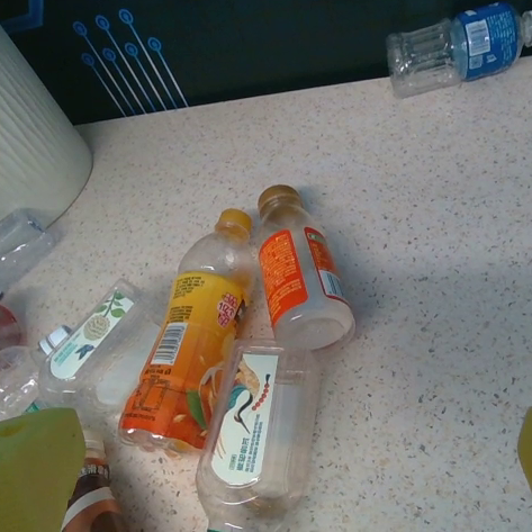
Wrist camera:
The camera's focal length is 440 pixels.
Forward distance along the approach axis, fingertips to the yellow-labelled orange bottle at (170,407)? In cm, please. Answer: Approximately 14.2 cm.
Find: distance between gripper tips and the blue-labelled bottle at (469,47). In cm, please. Answer: Approximately 44.7 cm.
Based on this wrist cam shot, is the yellow-labelled orange bottle at (170,407) left of where the TCP is now? Yes or no? Answer: Yes.
